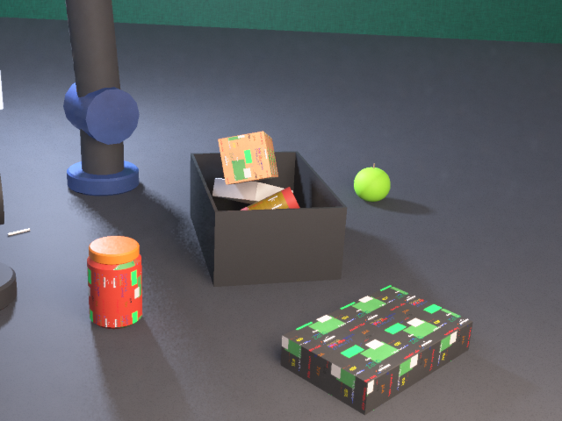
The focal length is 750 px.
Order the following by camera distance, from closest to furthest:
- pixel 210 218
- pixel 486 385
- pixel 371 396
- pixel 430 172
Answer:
1. pixel 371 396
2. pixel 486 385
3. pixel 210 218
4. pixel 430 172

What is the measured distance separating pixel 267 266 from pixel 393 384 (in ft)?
1.065

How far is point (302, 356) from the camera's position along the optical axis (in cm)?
89.6

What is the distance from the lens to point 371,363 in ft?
2.831

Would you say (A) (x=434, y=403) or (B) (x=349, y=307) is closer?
(A) (x=434, y=403)

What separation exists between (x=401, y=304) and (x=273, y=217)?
23.1 cm

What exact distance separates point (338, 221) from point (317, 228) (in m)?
0.034

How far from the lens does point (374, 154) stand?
1.835 meters

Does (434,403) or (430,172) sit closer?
(434,403)

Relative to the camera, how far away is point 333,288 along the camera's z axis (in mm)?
1139

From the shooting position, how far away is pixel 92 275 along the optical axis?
968 mm

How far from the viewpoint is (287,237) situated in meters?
1.121

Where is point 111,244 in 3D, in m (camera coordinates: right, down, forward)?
(-0.222, 0.044, 0.983)

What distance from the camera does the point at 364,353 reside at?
88.2 cm

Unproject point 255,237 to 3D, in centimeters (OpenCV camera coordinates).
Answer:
(-3.8, 4.0, 110.9)

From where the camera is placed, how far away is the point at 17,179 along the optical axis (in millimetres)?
1535

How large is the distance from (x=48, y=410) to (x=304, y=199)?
64.9 centimetres
